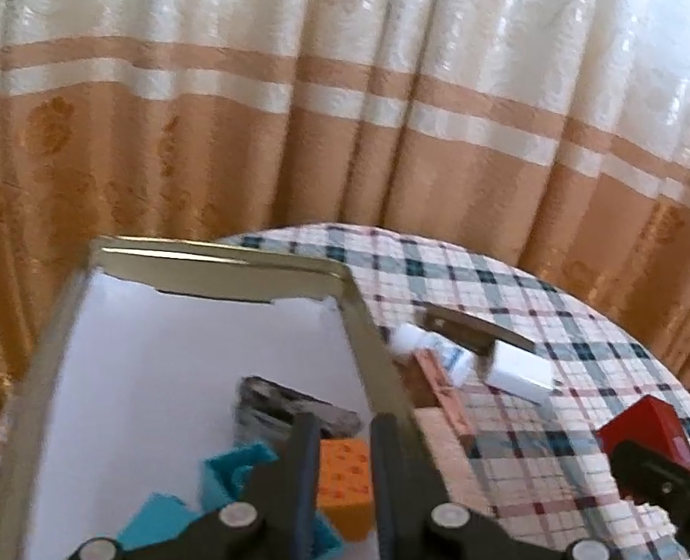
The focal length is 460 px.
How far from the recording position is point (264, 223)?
1.812 ft

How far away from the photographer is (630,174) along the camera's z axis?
589 mm

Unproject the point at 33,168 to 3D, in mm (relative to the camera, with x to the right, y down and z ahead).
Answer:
(-403, -153, 484)

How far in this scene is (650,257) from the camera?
70.5cm

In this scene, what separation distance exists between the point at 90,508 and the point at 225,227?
0.449 metres

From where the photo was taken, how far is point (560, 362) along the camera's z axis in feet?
1.256

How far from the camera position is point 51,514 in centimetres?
16.0

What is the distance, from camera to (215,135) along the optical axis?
21.14 inches

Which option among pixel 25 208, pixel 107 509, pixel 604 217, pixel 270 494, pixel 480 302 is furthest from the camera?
pixel 604 217

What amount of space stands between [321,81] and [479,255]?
269 millimetres

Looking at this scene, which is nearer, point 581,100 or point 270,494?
point 270,494

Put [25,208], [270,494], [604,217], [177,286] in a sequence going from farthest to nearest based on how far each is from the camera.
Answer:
[604,217] > [25,208] > [177,286] > [270,494]

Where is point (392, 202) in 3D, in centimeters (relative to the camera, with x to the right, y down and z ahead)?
(5.7, -9.3, 54.2)

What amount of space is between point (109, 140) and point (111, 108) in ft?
0.152

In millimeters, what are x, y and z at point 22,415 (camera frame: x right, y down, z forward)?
(-153, 61, 170)

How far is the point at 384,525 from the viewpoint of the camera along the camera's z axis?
0.252 ft

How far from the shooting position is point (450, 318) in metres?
0.370

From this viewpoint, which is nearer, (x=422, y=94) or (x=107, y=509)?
(x=107, y=509)

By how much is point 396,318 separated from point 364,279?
0.189ft

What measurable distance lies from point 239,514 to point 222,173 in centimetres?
52.9

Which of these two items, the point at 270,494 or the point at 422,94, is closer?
the point at 270,494

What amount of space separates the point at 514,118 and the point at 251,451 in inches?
18.19

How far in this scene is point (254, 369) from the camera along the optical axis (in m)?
0.290
